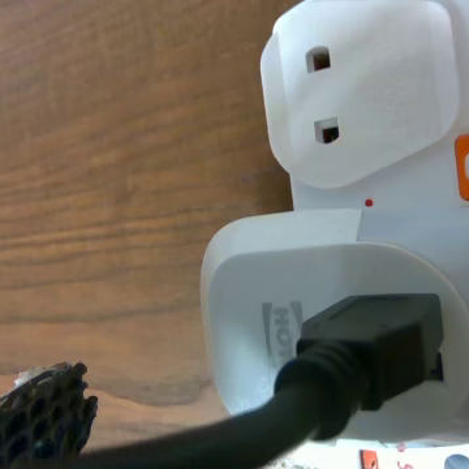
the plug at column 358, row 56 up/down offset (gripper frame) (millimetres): 68 up
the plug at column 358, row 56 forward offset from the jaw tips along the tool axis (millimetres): 38
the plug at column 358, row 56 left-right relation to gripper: right
